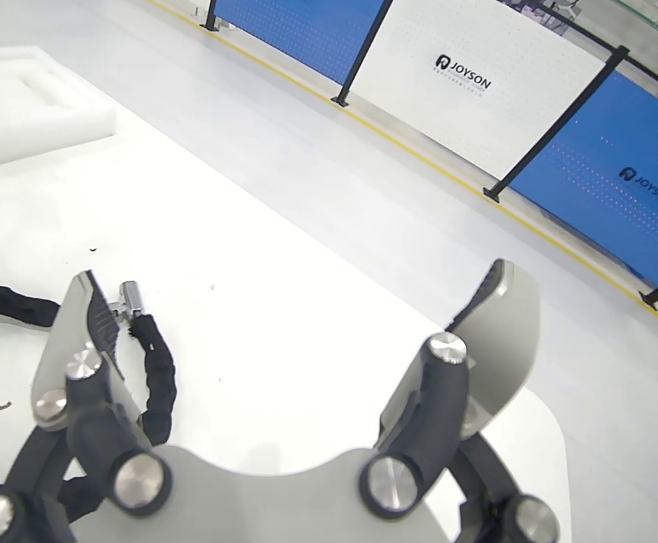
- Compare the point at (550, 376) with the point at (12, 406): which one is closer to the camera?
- The point at (12, 406).
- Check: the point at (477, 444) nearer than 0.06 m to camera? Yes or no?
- No.
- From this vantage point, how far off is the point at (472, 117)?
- Roughly 2.57 m.
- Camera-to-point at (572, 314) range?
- Roughly 2.15 m.
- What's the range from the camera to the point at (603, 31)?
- Roughly 3.52 m.
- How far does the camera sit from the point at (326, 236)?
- Roughly 1.61 m.
